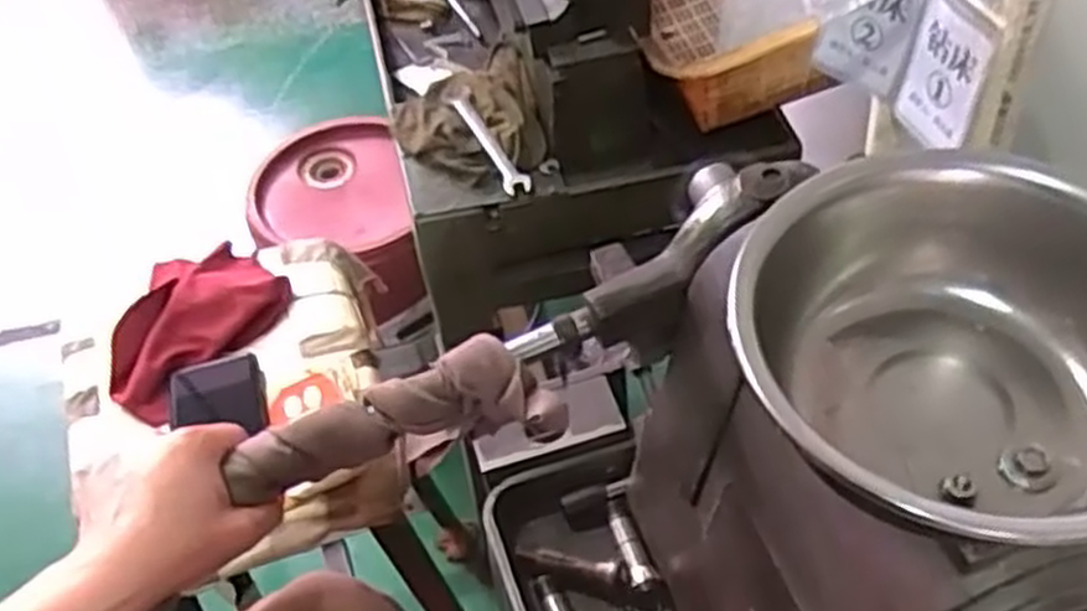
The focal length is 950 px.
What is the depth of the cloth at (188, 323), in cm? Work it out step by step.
Edges: (109, 397), (259, 262)
Actual span ≈ 17.2 cm
Span in pixels = √((259 - 109)² + (397 - 262)²) = 202 px
Depth = focal length × actual span / span in pixels = 950 × 17.2 / 202 = 80.9 cm
